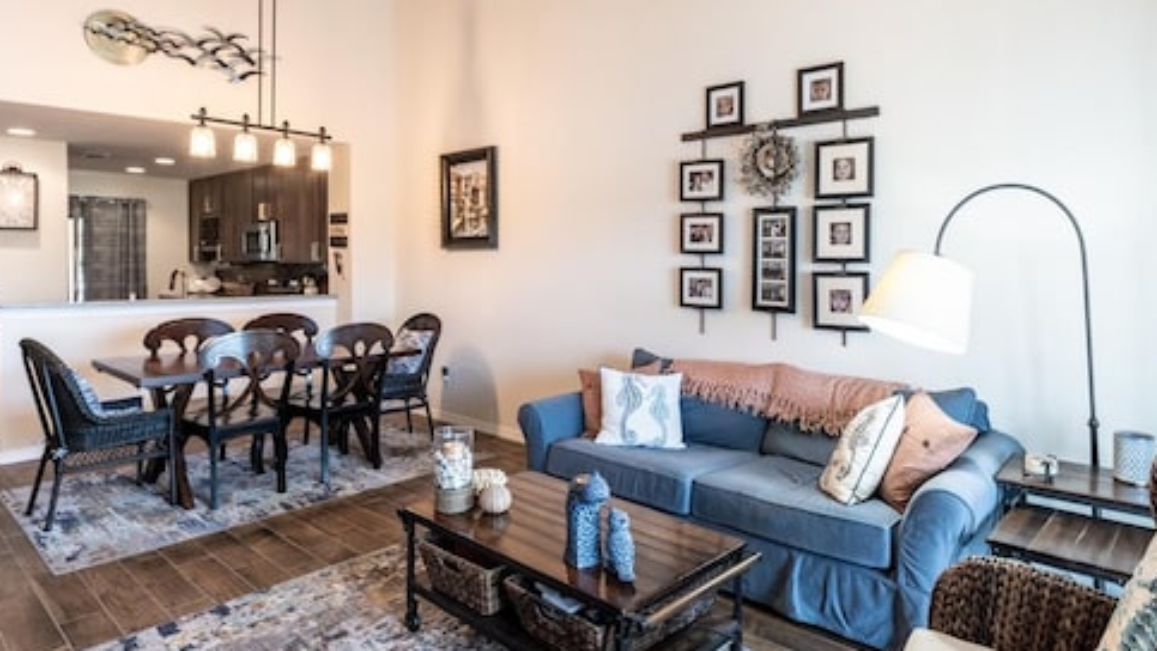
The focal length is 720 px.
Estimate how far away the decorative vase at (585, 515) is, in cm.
216.4
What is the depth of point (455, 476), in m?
2.561
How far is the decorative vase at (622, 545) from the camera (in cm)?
208.2
